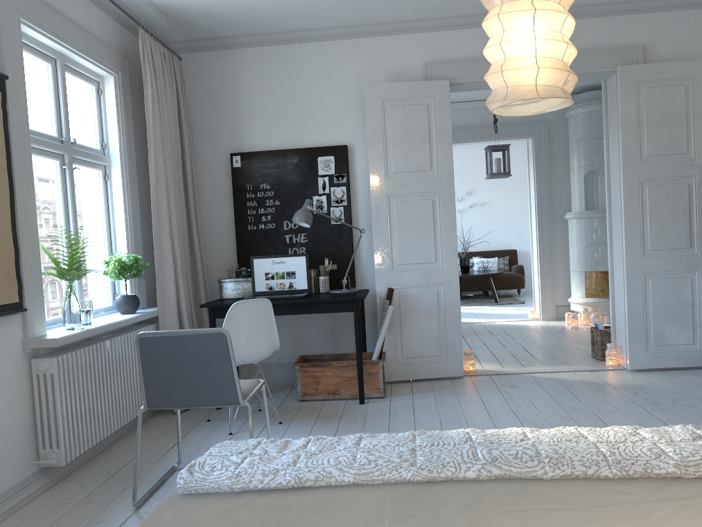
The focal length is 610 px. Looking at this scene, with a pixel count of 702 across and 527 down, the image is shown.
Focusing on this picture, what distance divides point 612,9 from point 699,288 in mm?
2221

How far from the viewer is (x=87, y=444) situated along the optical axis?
328cm

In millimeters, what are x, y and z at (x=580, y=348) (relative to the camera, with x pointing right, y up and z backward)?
(2190, -811, -5856)

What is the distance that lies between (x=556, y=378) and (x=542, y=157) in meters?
3.86

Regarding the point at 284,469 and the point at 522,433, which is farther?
the point at 522,433

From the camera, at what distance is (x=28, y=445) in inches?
117

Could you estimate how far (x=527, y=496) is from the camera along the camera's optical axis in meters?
1.31

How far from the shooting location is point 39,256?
3159 millimetres

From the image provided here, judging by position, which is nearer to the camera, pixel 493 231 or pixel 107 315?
pixel 107 315

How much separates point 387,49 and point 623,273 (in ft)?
8.42

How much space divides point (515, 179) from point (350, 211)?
7.58m

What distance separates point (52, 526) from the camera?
8.50ft

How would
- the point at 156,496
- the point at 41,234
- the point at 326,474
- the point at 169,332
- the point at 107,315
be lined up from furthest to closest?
the point at 107,315, the point at 41,234, the point at 156,496, the point at 169,332, the point at 326,474

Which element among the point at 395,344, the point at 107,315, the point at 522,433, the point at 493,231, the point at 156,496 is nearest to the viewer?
the point at 522,433

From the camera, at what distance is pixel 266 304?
3.81m

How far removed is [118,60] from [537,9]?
3.09 m

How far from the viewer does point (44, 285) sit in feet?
11.2

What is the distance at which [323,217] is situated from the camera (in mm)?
4938

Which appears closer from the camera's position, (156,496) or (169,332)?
(169,332)

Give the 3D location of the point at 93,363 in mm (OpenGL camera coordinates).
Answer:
(-1420, -548, -3371)

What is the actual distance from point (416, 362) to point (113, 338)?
7.58ft

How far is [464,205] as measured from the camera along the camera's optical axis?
11.8 m

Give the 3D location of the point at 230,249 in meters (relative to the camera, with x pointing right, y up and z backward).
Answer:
(-0.99, 0.11, -5.07)
